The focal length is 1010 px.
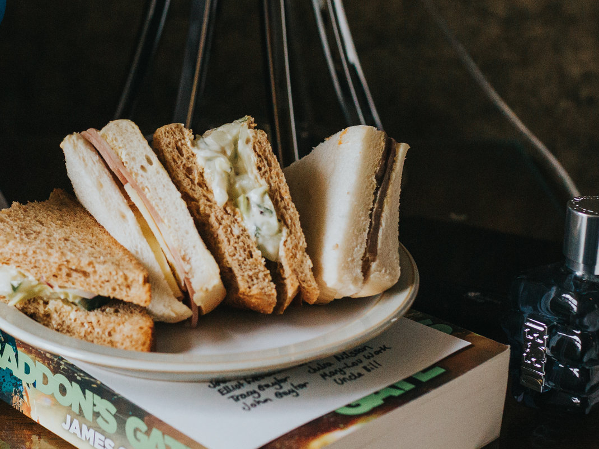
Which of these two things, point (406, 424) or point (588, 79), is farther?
point (588, 79)

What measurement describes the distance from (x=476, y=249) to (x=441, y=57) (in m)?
0.35

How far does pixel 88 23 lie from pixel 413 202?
0.34 meters

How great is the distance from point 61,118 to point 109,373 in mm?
539

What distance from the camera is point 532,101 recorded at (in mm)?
955

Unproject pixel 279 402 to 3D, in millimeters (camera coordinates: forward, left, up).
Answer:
(423, 9, -73)

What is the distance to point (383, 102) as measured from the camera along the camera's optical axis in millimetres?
952

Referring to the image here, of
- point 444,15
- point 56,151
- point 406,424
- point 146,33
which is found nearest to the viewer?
point 406,424

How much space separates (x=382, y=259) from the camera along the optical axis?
48 cm

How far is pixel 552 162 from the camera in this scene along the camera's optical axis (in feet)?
2.91

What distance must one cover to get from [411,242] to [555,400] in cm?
15

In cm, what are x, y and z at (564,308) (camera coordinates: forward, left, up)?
(50, -12, -4)

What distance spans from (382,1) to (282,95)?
29 cm

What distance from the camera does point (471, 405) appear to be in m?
0.46

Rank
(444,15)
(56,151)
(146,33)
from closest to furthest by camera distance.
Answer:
(146,33) < (56,151) < (444,15)

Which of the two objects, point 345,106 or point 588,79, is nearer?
point 345,106

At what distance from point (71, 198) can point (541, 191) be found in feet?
1.41

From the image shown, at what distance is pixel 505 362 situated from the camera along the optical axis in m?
0.48

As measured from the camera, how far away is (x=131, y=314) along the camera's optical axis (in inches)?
16.9

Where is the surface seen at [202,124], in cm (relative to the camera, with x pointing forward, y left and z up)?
(86, 8, 9)

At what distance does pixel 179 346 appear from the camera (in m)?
0.44

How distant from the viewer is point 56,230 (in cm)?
47

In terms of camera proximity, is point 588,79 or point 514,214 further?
point 588,79
